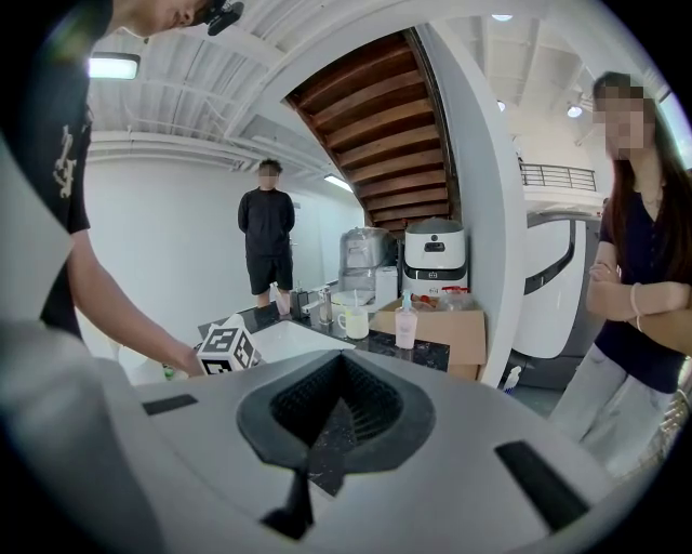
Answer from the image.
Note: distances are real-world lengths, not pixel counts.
Could you work out the distance between pixel (436, 159) and pixel (242, 194)? approximately 2.67m
From the viewpoint of this shot, is pixel (282, 206) under 2.6m away? yes
From pixel (443, 358), how far is pixel (218, 174)? approximately 3.02m
In this image, which is closer: pixel (242, 194) or pixel (443, 358)? pixel (443, 358)
i need the depth for pixel (218, 174) approximately 1.81m
